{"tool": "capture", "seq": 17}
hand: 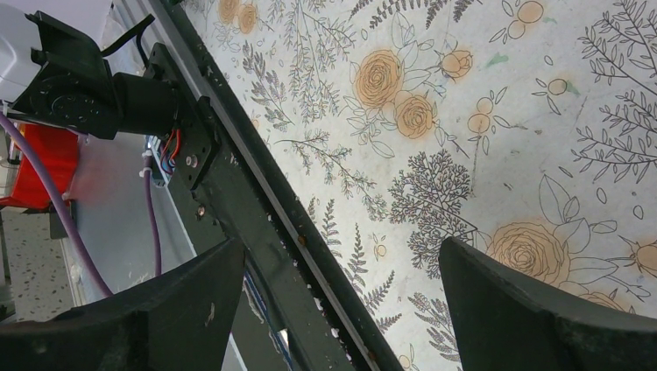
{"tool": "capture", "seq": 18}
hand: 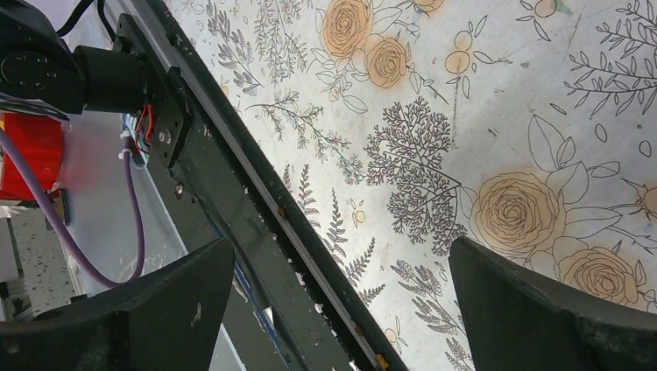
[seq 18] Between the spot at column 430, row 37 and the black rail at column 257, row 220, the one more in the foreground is the spot at column 430, row 37.
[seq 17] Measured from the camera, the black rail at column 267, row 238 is 33.7cm away.
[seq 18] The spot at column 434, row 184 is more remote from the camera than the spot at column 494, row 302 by 9.4cm.
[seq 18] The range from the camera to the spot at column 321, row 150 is 25.2cm.
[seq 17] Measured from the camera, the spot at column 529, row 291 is 8.6cm away.
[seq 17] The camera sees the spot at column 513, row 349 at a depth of 8.2cm.
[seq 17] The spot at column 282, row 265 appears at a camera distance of 32.2cm.
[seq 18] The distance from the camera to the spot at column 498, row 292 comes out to 10.0cm.
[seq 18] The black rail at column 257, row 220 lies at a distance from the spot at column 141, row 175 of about 23.4cm.
